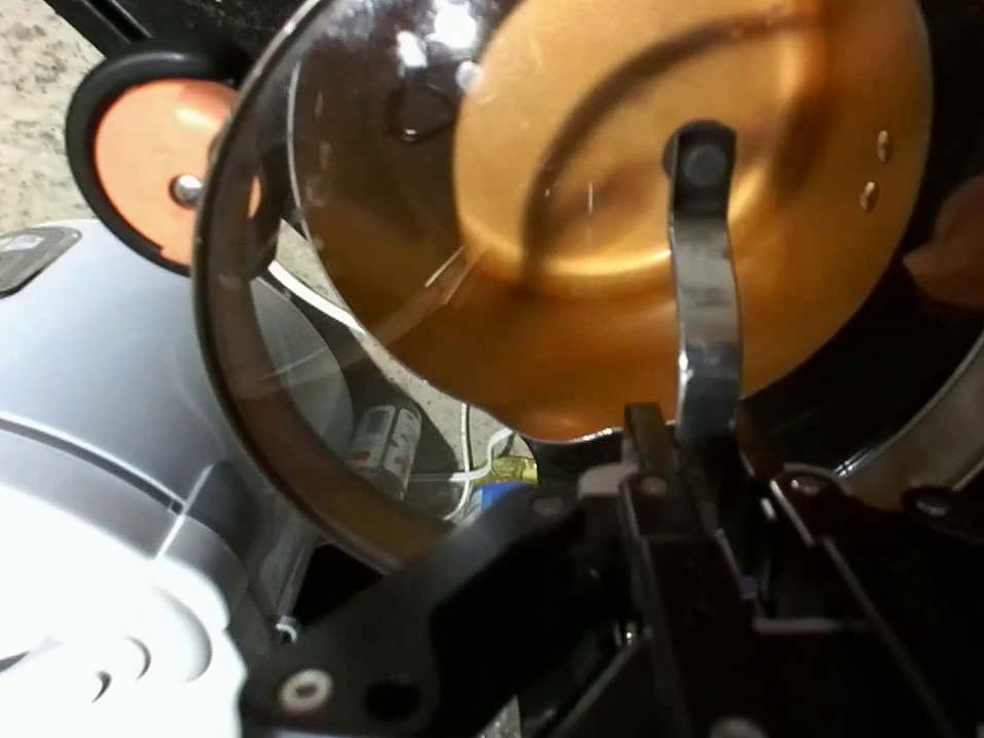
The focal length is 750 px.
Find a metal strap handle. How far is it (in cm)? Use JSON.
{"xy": [706, 308], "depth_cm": 15.4}
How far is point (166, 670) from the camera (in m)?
0.347
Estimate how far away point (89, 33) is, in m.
0.368
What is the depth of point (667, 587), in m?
0.094
